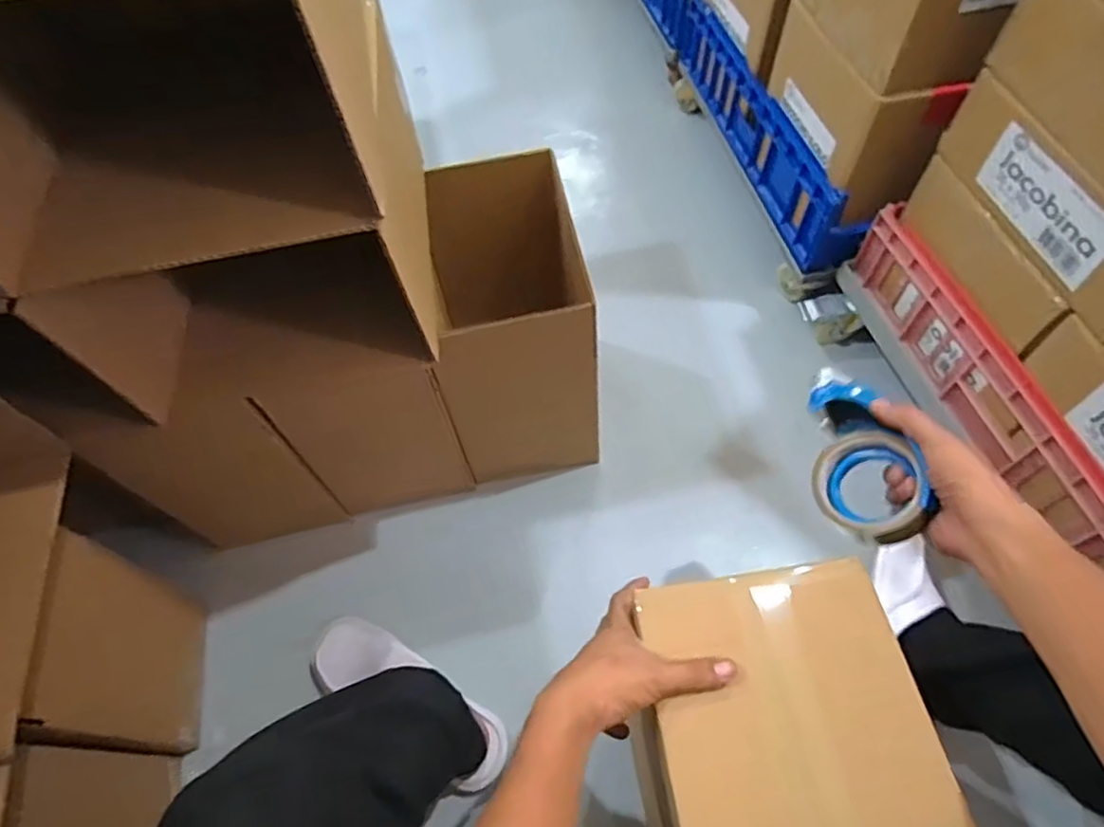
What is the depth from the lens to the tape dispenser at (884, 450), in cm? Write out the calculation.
Edge pixels: (827, 367), (886, 545)
Real size parallel to the image plane ≈ 17.4 cm
Size in the image = √((886 - 827)² + (545 - 367)²) = 188 px
Focal length ≈ 630 px
Distance from the camera = focal length · real size / size in the image = 630 · 17.4 / 188 = 58.3 cm
